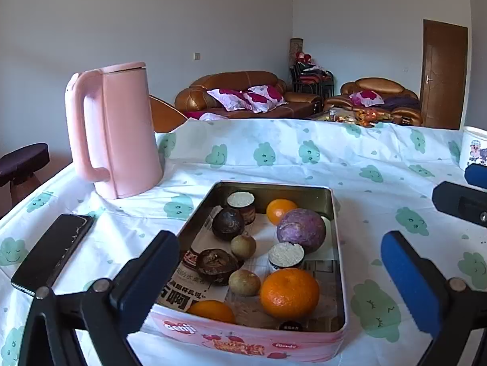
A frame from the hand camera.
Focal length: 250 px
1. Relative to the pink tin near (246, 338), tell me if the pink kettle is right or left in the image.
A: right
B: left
B
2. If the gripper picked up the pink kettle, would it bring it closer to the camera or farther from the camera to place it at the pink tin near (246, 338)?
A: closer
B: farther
A
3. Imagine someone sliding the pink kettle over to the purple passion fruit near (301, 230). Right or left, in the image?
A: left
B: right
B
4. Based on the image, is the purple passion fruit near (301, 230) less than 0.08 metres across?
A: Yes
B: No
A
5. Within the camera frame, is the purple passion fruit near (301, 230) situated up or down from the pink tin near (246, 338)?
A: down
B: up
B
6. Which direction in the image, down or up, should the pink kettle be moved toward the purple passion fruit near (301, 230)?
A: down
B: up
A
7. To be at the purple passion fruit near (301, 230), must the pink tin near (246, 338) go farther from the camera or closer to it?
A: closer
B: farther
B
